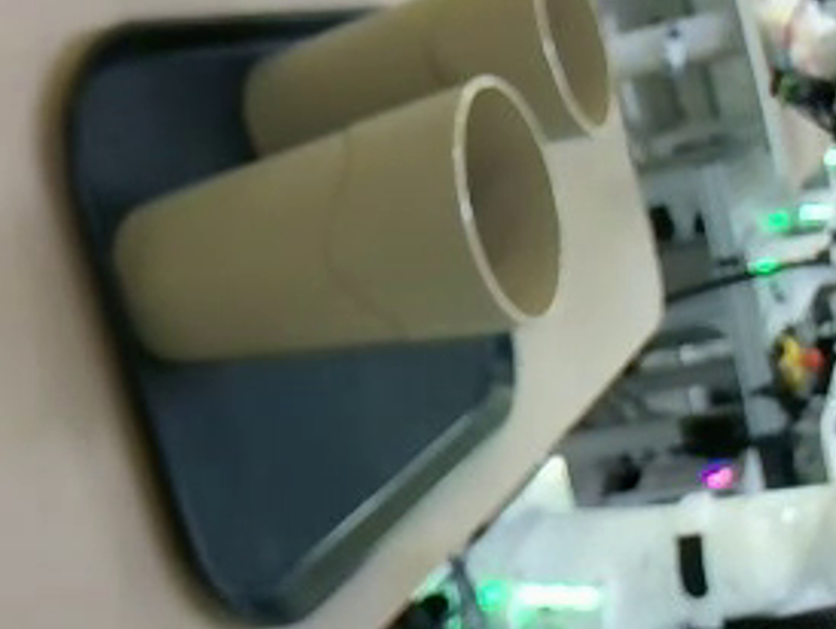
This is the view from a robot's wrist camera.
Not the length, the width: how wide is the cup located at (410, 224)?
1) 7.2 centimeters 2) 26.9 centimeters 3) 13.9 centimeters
1
